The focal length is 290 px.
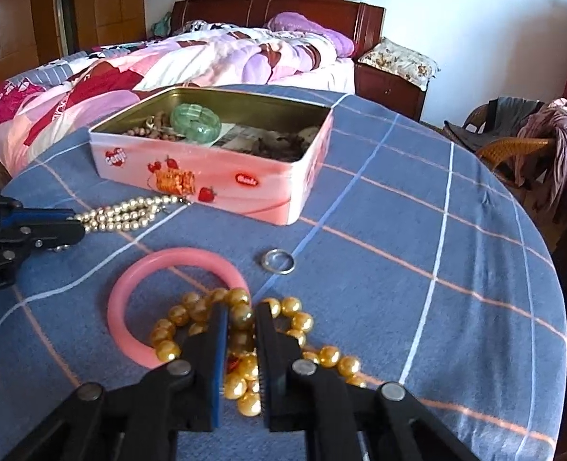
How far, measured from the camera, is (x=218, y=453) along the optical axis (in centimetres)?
9.0

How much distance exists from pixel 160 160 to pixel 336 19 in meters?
2.20

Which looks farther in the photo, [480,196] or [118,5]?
[118,5]

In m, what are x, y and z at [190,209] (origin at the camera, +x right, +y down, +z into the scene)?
(-0.068, -0.016, 0.208)

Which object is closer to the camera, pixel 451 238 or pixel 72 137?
pixel 451 238

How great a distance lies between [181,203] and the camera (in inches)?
8.38

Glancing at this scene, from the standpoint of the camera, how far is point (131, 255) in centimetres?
16.8

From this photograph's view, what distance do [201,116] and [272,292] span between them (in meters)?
0.21

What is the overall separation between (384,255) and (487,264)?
9.6 cm

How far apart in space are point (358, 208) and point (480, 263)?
112mm

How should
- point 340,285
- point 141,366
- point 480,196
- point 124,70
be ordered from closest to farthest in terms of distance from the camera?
point 141,366
point 340,285
point 480,196
point 124,70

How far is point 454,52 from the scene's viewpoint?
5.319 ft

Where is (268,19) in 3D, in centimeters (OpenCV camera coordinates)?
(-4.5, -172.0, 193.6)

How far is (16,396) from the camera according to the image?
7.9 cm

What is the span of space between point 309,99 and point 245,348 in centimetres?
38.6

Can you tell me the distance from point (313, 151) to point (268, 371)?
6.47 inches

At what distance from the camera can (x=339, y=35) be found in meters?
1.63

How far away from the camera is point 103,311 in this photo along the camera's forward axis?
13.3 cm

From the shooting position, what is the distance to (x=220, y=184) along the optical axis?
0.645ft

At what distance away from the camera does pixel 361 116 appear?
38.8cm

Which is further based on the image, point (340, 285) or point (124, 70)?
point (124, 70)

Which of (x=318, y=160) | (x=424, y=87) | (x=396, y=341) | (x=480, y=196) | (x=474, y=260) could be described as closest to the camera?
(x=396, y=341)

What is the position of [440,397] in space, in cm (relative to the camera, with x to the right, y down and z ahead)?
(8.4, 8.2, 11.5)
